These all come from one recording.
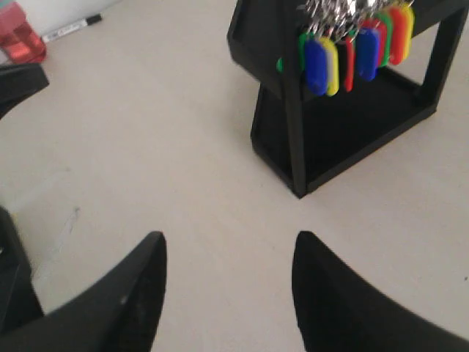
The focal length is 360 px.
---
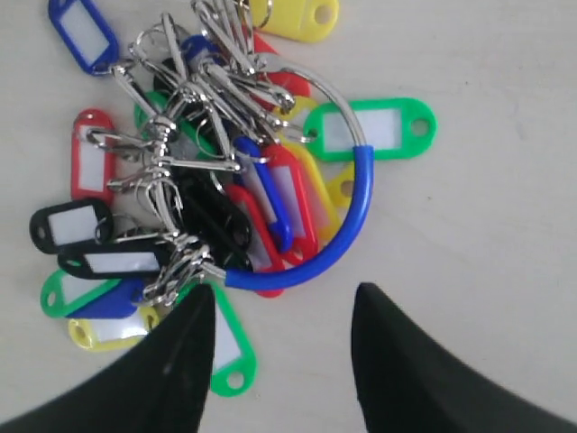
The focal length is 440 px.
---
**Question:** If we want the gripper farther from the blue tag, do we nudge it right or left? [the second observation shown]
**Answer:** Right.

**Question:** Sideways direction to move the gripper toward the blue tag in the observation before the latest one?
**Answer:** Right.

